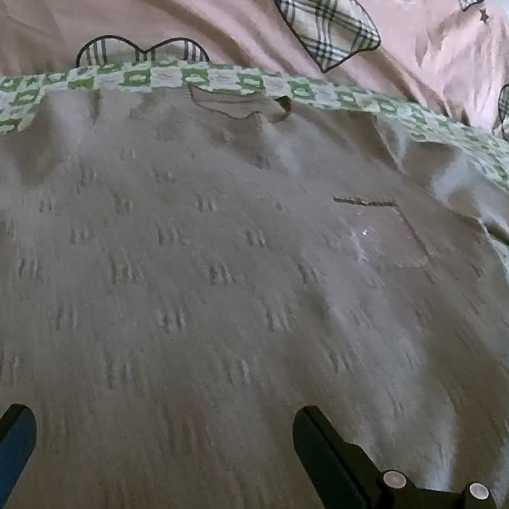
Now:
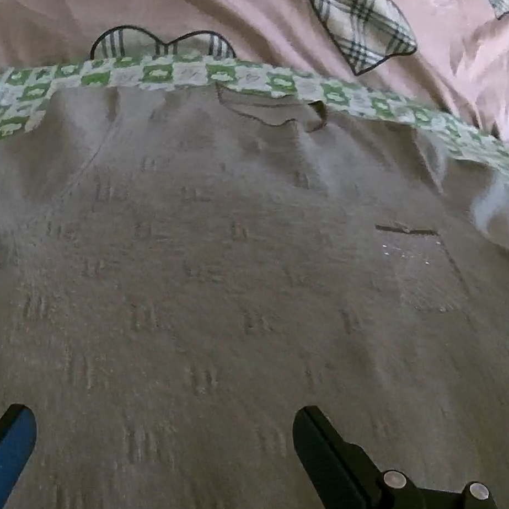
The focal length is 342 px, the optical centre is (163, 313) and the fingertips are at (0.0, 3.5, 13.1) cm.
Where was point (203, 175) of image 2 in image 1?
[175, 160]
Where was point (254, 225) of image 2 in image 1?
[219, 199]
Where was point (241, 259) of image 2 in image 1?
[207, 225]
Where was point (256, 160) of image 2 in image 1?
[223, 148]
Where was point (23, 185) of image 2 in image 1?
[18, 173]
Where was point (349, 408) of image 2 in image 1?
[310, 345]
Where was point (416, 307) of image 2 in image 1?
[373, 264]
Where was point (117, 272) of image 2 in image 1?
[99, 238]
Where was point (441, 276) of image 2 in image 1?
[400, 239]
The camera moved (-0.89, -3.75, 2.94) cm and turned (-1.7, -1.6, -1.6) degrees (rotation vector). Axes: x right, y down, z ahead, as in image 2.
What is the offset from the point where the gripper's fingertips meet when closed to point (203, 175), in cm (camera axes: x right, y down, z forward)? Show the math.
In image 1: (175, 160)
Lens distortion: too large to triangulate
Depth by eye ≈ 26.1 cm
Right of the camera ≈ 3.3 cm
Down from the camera ≈ -11.3 cm
From the fingertips = (right, down, depth) - fingertips = (3.3, -11.3, 26.1) - (0.0, 3.5, 13.1) = (3.3, -14.8, 13.0) cm
If I closed now, would that point be between the fingertips? no
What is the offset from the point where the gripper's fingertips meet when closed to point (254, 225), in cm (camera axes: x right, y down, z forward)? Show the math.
In image 1: (219, 199)
Lens distortion: too large to triangulate
Depth by eye ≈ 23.5 cm
Right of the camera ≈ 6.6 cm
Down from the camera ≈ -6.3 cm
From the fingertips = (right, down, depth) - fingertips = (6.6, -6.3, 23.5) - (0.0, 3.5, 13.1) = (6.6, -9.8, 10.4) cm
If I closed now, would that point be between the fingertips? no
